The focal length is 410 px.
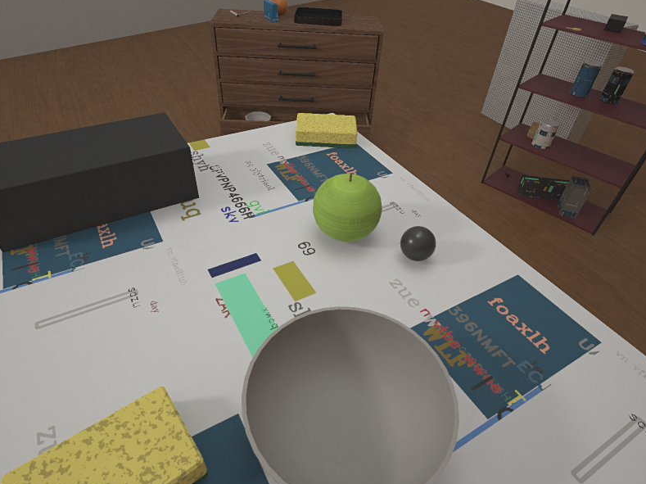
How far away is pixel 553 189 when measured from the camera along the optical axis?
190.5 centimetres

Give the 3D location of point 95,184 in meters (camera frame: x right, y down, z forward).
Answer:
(-0.254, -0.064, 0.461)

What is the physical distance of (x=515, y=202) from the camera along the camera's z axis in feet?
6.301

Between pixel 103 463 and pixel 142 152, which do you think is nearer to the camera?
pixel 103 463

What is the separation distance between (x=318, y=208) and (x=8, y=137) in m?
2.355

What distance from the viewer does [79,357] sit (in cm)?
36.4

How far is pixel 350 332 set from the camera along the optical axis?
356 millimetres

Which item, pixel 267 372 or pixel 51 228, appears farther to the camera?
pixel 51 228

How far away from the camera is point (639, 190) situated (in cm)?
205.5

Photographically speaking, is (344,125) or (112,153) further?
(344,125)

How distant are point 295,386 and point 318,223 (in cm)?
19.2

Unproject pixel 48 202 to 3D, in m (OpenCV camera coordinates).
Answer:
(-0.296, -0.042, 0.446)

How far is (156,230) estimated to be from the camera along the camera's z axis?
0.493 meters

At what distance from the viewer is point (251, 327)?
396 mm

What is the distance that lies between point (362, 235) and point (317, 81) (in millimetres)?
1608

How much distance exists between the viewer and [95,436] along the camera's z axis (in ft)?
0.946

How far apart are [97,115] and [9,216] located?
2250 millimetres

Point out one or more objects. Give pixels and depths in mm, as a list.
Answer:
- bowl [350, 403]: 341 mm
- sponge [326, 130]: 646 mm
- box [88, 178]: 453 mm
- ball [417, 243]: 450 mm
